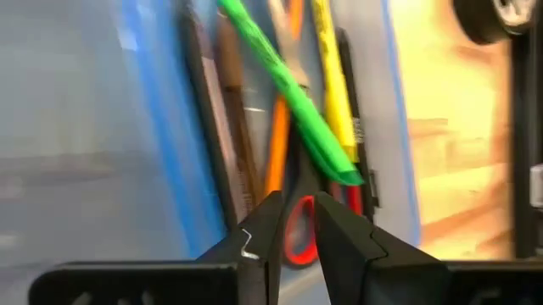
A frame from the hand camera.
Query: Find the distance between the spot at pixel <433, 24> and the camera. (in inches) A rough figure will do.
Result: 10 in
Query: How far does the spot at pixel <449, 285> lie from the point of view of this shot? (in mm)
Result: 36 mm
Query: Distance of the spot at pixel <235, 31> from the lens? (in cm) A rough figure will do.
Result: 16 cm
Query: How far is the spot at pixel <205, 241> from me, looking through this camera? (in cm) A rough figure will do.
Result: 16 cm
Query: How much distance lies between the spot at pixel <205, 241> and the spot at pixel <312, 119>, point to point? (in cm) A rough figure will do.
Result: 10 cm
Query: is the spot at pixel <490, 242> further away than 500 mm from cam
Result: No
